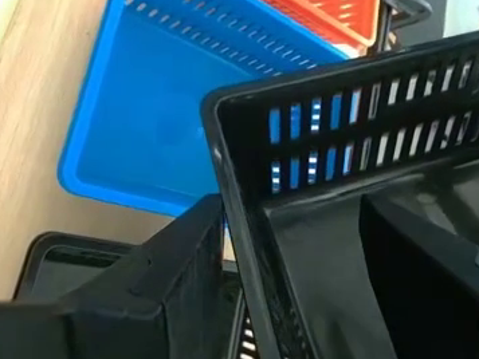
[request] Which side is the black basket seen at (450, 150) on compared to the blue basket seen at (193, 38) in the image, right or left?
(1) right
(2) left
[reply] 1
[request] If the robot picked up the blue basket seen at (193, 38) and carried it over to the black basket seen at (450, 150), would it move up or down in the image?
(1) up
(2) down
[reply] 2
